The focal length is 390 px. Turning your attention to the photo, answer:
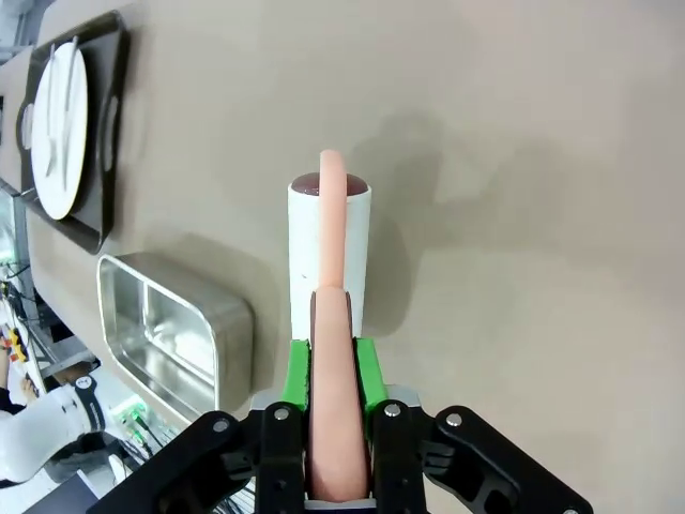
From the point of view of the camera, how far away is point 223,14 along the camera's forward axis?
27.1 cm

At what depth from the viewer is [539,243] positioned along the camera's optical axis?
201mm

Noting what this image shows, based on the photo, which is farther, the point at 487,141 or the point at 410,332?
the point at 410,332

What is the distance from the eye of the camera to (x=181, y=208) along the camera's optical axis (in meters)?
0.337

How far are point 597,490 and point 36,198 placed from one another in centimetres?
84.3

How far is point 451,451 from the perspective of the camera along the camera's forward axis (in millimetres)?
97

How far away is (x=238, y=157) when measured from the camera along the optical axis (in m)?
0.292

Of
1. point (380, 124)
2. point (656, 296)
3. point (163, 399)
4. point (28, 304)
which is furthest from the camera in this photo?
point (28, 304)

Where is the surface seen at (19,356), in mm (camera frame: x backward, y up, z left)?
(-1412, -456, 1616)

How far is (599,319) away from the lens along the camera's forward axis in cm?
19.0

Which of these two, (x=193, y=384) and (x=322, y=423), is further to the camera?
(x=193, y=384)

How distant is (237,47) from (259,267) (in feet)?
0.593

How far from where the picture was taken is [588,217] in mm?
184

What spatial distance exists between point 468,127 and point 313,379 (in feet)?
0.542

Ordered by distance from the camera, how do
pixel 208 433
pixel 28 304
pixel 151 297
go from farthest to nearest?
pixel 28 304 → pixel 151 297 → pixel 208 433

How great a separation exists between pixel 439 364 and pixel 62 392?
76.1cm

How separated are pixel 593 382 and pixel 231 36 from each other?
36.6 centimetres

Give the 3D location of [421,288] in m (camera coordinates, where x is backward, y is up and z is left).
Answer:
(-0.242, -0.015, -0.049)

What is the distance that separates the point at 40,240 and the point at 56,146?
237mm

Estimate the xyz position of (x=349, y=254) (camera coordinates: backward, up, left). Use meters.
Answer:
(-0.183, 0.005, -0.003)

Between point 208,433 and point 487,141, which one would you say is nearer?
point 208,433

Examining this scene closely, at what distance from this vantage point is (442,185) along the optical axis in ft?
0.726

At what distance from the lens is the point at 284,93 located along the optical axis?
0.851 feet
